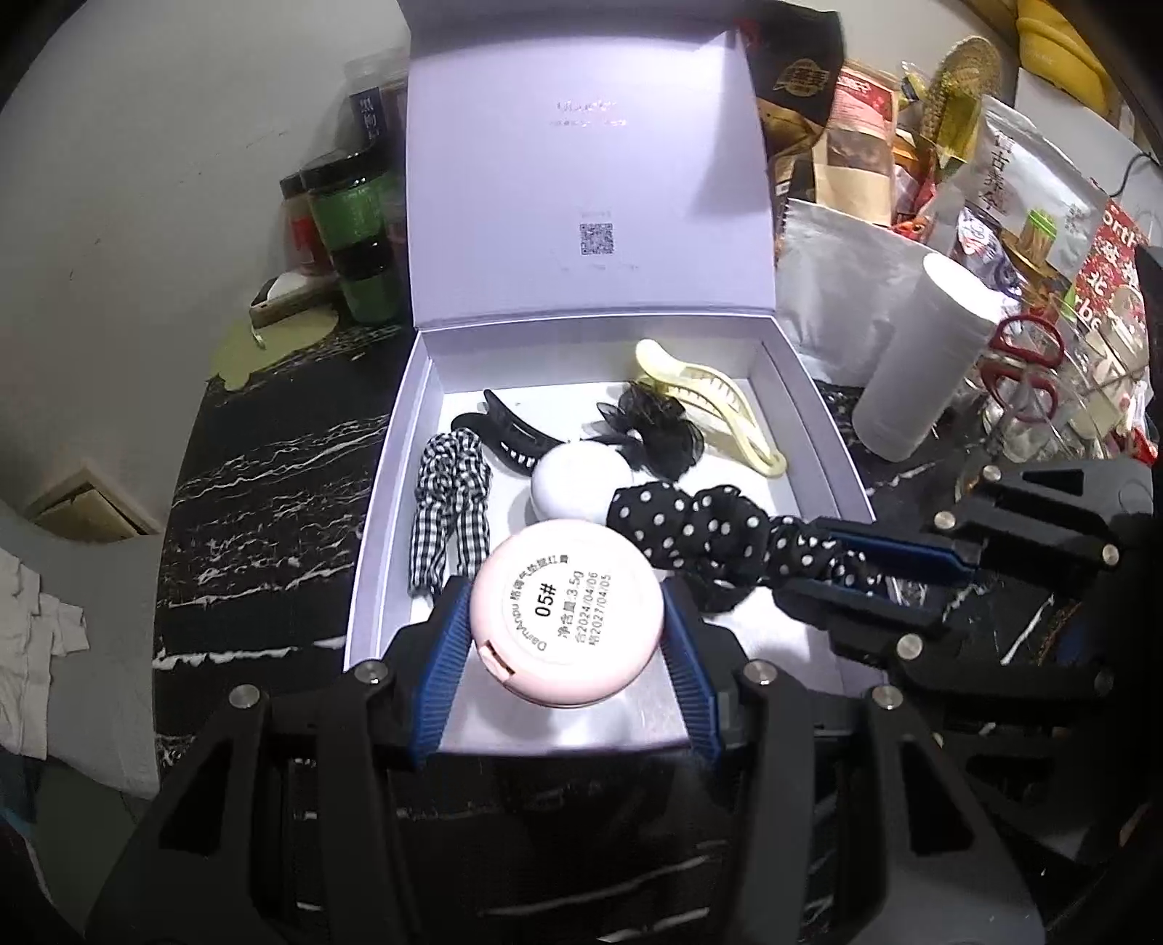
Input: With +z pointing forward from the camera, does the round pink compact have the greater z coordinate compared with the box lid?
Output: No
Input: If both were identical tools, which would look smaller to this wrist camera, the round pink compact or the box lid?
Output: The box lid
